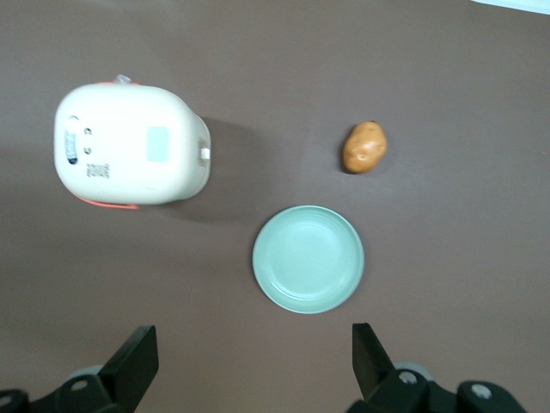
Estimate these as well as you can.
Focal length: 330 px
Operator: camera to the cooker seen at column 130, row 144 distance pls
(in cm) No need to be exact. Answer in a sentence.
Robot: The distance from the camera to the cooker seen at column 130, row 144 is 43 cm.
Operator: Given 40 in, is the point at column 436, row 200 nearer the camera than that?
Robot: yes
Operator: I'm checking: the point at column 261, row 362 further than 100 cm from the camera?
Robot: no
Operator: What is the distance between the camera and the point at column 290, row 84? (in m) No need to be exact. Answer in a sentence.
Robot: The z-distance from the camera to the point at column 290, row 84 is 0.61 m.
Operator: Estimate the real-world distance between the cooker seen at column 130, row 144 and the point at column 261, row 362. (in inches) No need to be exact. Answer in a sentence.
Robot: The actual distance between the cooker seen at column 130, row 144 and the point at column 261, row 362 is close to 18 in.
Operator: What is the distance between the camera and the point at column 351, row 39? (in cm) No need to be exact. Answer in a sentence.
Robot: The range from the camera to the point at column 351, row 39 is 60 cm.
